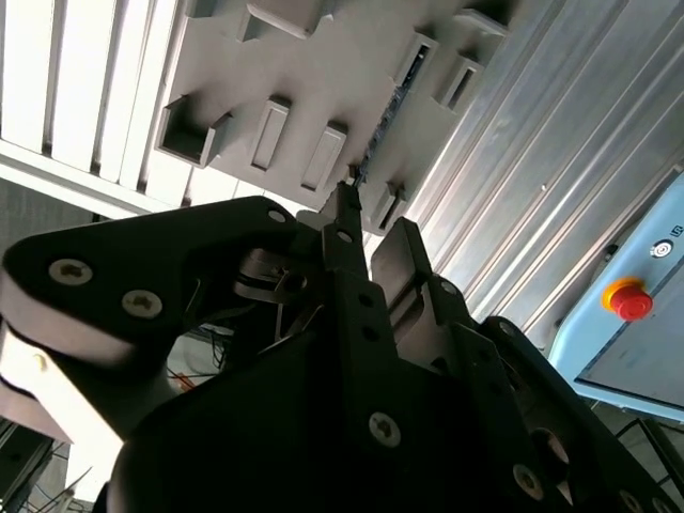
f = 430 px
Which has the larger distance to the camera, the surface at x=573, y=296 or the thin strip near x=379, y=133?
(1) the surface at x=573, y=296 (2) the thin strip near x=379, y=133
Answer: 1
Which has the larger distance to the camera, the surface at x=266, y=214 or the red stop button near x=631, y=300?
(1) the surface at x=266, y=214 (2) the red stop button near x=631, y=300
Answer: 2
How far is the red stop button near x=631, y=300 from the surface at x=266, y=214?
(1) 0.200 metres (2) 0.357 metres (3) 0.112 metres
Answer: 2
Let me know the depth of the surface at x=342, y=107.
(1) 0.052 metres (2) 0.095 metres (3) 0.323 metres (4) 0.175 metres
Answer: 3
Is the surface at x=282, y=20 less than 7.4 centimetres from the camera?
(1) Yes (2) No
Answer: 2
